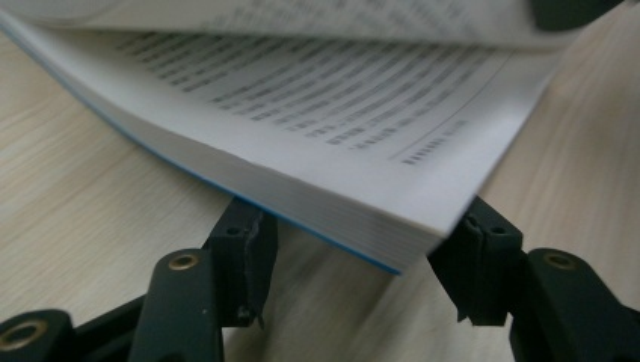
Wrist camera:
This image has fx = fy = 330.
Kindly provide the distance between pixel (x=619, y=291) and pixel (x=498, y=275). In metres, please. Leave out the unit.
0.101
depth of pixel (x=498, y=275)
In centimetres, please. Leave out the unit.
6.6
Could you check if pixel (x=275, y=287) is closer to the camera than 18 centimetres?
yes
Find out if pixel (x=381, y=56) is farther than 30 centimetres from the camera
no
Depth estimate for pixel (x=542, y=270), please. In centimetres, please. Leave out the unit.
5.8
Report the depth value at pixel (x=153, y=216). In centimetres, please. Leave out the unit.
11.4
